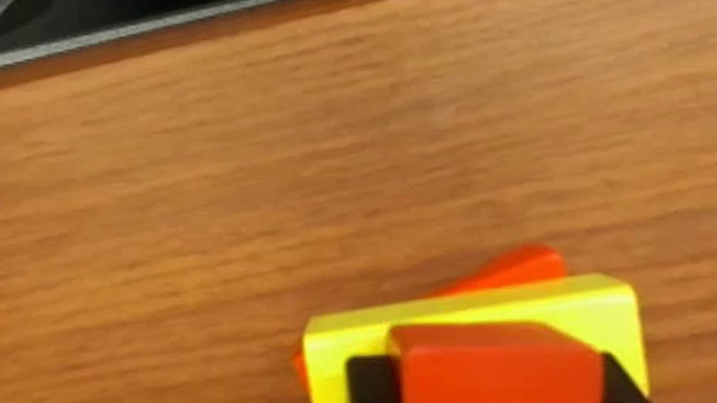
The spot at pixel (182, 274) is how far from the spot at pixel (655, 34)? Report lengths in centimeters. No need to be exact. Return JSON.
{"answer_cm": 12}
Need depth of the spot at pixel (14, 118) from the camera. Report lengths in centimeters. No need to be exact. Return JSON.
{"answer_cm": 25}
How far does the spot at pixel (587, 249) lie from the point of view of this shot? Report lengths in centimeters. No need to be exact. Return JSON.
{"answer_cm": 24}
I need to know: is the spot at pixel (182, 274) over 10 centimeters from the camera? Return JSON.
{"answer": true}
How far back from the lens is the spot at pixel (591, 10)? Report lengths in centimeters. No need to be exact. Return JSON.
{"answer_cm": 24}
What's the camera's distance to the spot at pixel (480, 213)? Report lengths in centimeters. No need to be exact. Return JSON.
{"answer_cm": 24}
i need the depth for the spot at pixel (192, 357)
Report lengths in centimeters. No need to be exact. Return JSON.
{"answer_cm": 25}
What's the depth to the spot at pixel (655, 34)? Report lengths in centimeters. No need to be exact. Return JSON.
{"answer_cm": 24}
